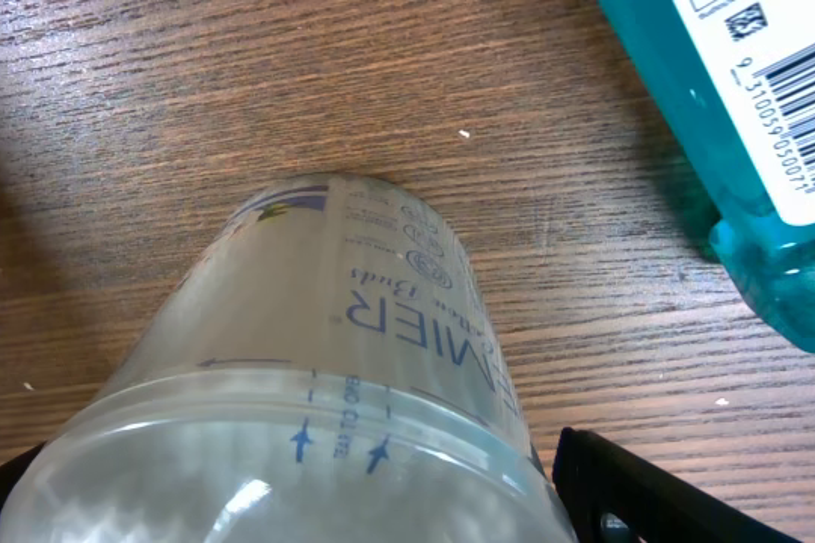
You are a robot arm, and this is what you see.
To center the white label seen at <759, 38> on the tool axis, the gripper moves 6.1 cm to the right and 7.2 cm up.
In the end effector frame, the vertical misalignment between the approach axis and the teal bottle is 7.0 cm up.
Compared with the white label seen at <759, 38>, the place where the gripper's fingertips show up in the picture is lower.
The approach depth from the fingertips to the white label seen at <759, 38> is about 0.7 cm.
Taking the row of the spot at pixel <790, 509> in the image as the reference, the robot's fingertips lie above it.
